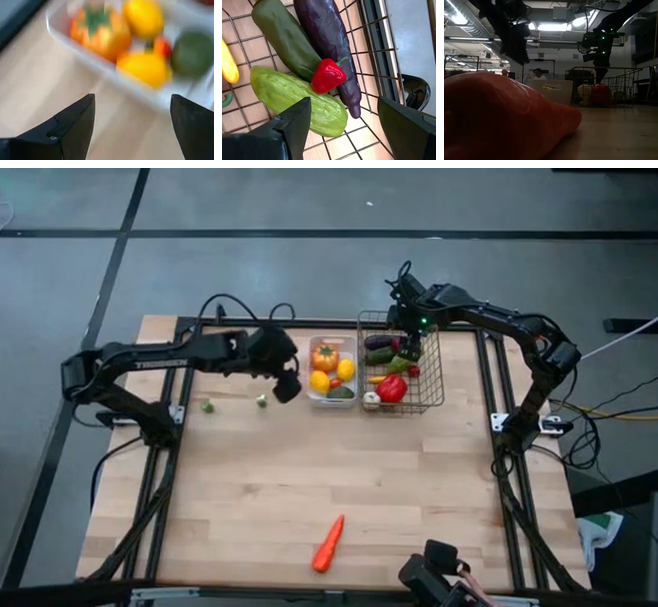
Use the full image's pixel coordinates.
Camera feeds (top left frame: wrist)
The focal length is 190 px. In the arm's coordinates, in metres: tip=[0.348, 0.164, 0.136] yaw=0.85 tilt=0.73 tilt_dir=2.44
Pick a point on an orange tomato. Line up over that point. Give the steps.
Orange tomato: pixel (100, 29)
Spot straight below the gripper: (128, 124)
Gap right in the image ≈ -0.032 m
Gap up in the image ≈ 0.098 m
Image right, in the arm's axes = (cos(yaw), sin(yaw)) = (cos(0.85), sin(0.85)) = (0.660, 0.751)
Image up, in the arm's axes = (-sin(yaw), cos(yaw)) = (-0.751, 0.660)
Move = gap right × image right + gap up × image up = -0.032 × (0.660, 0.751) + 0.098 × (-0.751, 0.660) = (-0.095, 0.041) m
New position = tip + move = (0.348, 0.164) + (-0.095, 0.041) = (0.253, 0.205) m
Length of the move = √((-0.095)² + 0.041²) = 0.103 m
Already lined up (within 0.02 m)? 0.103 ≥ 0.02, so no
